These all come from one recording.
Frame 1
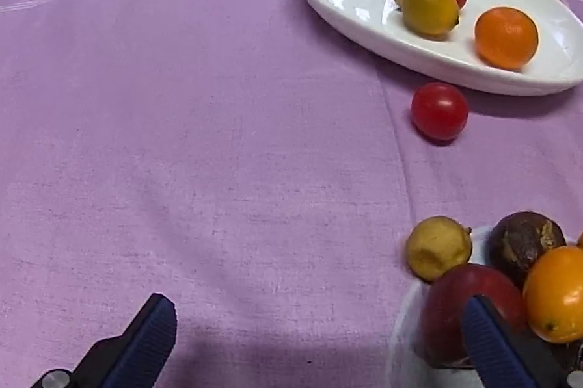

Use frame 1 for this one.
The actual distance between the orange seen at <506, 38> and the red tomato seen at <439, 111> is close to 0.093 meters.
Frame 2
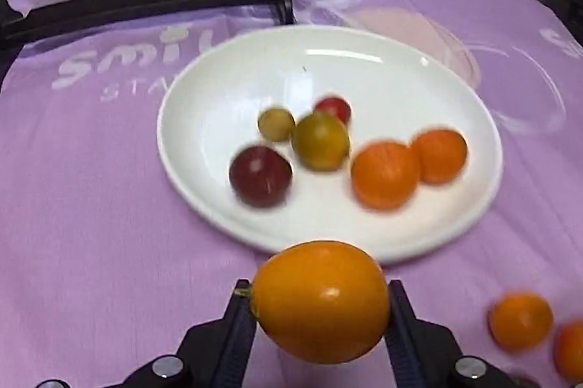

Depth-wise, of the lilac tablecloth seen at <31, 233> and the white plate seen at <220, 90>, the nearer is the lilac tablecloth.
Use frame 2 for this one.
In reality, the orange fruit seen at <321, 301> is 0.037 meters wide.
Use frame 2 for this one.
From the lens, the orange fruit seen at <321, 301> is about 0.096 meters away.
